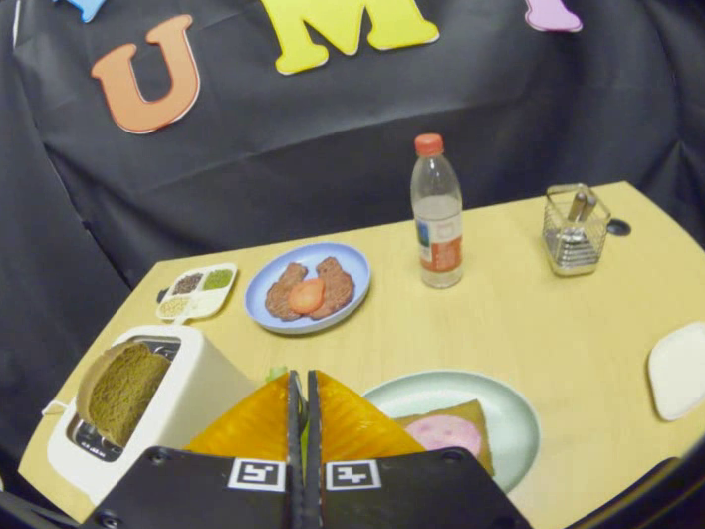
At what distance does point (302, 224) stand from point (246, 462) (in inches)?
29.22

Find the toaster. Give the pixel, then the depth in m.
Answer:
(191, 395), 0.202 m

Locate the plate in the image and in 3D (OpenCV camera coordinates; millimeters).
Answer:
[510,412], at (161, 171, 256)

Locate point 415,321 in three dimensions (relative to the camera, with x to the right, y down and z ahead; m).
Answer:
(0.087, 0.089, 0.427)

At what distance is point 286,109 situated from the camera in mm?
612

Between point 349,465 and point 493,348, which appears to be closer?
point 349,465

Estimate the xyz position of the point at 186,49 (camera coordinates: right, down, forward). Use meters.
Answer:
(-0.368, -0.566, 0.499)

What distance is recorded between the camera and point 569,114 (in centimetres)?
56.4

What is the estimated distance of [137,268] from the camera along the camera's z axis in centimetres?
84.9

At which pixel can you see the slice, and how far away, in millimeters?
(123, 391), 169 millimeters

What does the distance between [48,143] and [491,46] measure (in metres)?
1.217

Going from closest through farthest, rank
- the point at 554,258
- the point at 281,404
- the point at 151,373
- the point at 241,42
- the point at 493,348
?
1. the point at 281,404
2. the point at 151,373
3. the point at 493,348
4. the point at 554,258
5. the point at 241,42

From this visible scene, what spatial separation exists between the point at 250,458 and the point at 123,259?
1.013m

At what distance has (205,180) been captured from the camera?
0.706 meters

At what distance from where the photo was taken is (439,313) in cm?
42.7

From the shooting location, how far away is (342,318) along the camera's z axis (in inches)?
17.39

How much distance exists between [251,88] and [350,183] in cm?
34.2

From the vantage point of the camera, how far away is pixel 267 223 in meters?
0.781

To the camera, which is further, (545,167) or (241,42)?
(545,167)

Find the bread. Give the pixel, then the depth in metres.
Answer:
(451, 428), 0.249 metres

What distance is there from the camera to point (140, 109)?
1.890ft
